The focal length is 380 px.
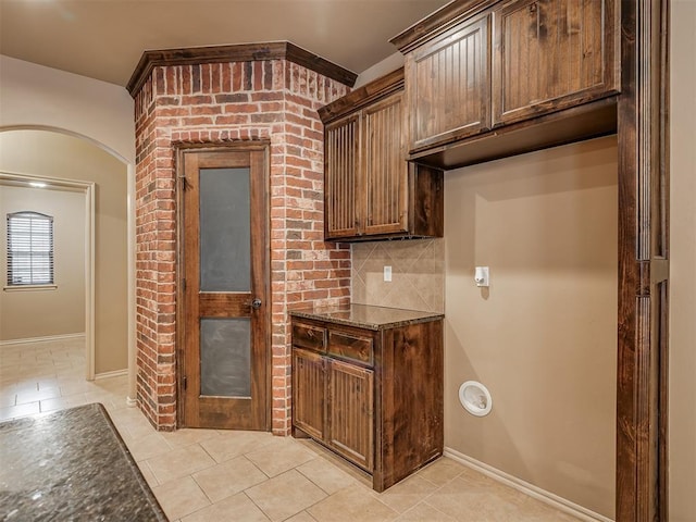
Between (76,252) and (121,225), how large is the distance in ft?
8.84

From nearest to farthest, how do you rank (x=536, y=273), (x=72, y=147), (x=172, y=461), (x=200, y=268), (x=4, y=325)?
(x=536, y=273), (x=172, y=461), (x=200, y=268), (x=72, y=147), (x=4, y=325)

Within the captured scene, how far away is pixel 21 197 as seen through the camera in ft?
19.3

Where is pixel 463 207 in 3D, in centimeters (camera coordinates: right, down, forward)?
(74, -34, 245)

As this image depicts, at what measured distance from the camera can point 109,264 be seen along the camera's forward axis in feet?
14.4

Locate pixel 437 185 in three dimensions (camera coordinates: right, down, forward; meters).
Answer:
(0.59, -0.50, 2.54)

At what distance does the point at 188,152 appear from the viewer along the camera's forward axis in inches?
116

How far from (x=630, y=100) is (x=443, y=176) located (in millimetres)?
1252

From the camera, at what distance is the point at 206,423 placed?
9.68ft

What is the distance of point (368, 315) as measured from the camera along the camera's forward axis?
2512 mm

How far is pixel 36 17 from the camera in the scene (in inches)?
97.9

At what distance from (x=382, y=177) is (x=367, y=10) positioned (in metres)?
1.05

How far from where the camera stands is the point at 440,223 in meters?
2.55

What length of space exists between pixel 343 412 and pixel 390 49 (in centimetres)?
258

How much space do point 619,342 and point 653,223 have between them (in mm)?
437

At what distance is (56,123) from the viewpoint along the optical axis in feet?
10.2

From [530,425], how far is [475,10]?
2193 mm

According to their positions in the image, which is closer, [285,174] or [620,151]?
[620,151]

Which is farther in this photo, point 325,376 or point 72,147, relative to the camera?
point 72,147

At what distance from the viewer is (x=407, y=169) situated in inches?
93.6

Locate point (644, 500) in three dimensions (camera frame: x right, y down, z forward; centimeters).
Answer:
(101, 82, 131)

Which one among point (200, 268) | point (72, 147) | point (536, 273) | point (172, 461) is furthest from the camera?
point (72, 147)

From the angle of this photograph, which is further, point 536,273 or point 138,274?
point 138,274
